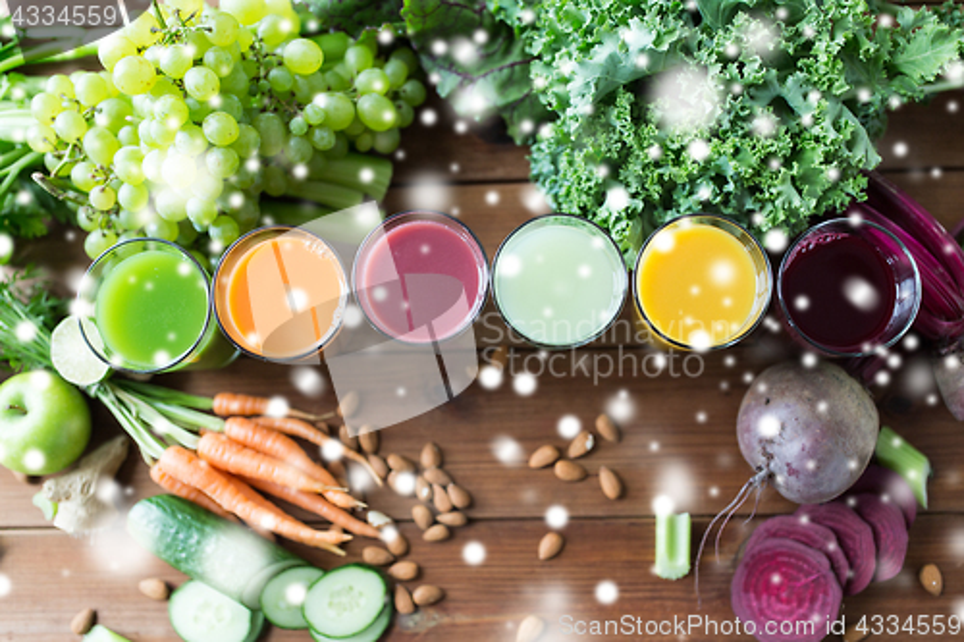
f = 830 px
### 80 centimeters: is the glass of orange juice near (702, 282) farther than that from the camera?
no

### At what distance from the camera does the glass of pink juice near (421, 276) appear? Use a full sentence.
From the viewpoint of this photo, the glass of pink juice near (421, 276) is 46.3 centimeters away.

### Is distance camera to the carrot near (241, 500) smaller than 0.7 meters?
yes

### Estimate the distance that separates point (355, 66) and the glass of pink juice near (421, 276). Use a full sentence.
A straight line from point (355, 66) to the glass of pink juice near (421, 276) would be 14.0 centimeters long.

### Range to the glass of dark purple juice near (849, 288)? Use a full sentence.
Looking through the camera, the glass of dark purple juice near (849, 288) is about 46.5 centimeters away.

